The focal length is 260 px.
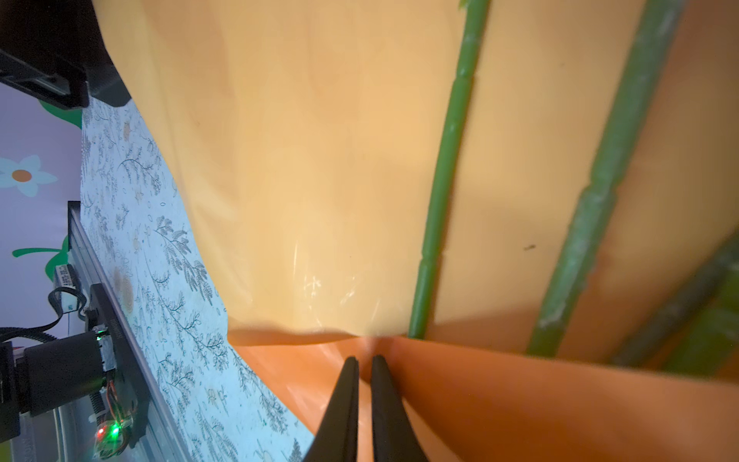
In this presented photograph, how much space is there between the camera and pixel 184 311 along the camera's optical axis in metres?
0.200

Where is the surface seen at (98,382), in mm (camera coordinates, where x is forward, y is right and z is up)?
(274, -283, -157)

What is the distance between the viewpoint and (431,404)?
3.22 inches

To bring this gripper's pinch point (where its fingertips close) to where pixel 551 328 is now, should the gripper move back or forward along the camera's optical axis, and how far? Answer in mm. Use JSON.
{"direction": "back", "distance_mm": 29}

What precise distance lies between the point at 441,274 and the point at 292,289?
0.219ft

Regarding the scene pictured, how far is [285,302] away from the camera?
12.0 centimetres

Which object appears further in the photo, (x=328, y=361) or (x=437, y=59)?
(x=328, y=361)

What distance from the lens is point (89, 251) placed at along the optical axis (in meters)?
0.389

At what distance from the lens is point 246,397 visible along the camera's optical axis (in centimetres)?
15.4

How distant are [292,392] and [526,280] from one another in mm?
103

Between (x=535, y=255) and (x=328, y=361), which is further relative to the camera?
(x=328, y=361)

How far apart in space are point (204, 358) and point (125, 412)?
0.578 feet

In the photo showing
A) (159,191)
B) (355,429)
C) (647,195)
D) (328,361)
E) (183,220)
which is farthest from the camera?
(159,191)

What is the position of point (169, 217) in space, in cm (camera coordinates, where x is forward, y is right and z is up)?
(20.8, -15.7, 0.6)

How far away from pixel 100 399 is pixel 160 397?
10.7cm

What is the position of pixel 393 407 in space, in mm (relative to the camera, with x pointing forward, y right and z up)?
(69, 8, -46)

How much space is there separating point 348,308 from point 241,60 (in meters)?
0.111

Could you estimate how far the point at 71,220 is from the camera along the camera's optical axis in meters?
0.456

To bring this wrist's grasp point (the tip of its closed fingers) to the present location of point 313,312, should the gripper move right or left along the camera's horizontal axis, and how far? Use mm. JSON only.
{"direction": "left", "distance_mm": 21}

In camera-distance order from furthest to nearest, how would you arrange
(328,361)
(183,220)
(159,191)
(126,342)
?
(126,342) > (159,191) > (183,220) > (328,361)

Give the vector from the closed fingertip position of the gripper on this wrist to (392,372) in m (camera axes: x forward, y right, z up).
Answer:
(-0.004, 0.011, 0.003)

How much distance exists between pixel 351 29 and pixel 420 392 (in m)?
0.113

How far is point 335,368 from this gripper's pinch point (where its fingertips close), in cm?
1.2

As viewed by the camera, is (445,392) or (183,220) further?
(183,220)

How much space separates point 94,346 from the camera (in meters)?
0.280

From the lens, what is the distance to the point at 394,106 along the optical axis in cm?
8.0

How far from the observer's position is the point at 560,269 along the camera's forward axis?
6.3cm
